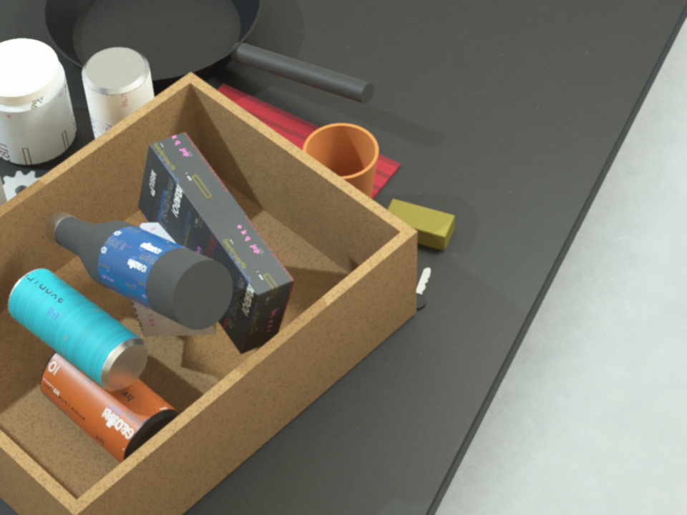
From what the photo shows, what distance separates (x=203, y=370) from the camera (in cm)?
152.5

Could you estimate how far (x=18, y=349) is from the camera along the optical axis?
154.6 centimetres

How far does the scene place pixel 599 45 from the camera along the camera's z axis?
1.794m

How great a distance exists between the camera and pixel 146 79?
63.31 inches

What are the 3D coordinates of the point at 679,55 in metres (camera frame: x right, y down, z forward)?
(0.544, -0.328, 2.665)

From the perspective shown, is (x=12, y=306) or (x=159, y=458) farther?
(x=12, y=306)

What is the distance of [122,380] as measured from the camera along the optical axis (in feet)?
4.634

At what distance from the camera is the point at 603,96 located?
1.744 m

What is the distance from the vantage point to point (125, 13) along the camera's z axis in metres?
1.840

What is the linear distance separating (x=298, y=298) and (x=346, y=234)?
79 millimetres

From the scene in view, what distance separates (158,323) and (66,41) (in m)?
0.445

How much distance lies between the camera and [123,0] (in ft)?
6.080

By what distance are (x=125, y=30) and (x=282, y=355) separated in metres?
0.565

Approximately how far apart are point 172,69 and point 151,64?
25 millimetres

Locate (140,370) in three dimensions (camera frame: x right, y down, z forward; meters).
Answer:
(-0.176, 0.098, 1.427)

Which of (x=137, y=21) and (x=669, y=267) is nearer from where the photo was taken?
(x=137, y=21)
